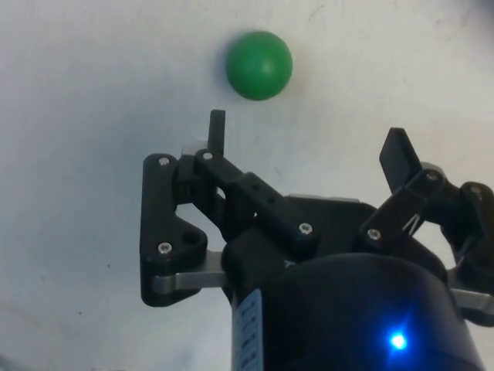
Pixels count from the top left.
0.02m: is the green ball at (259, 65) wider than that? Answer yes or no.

Yes.

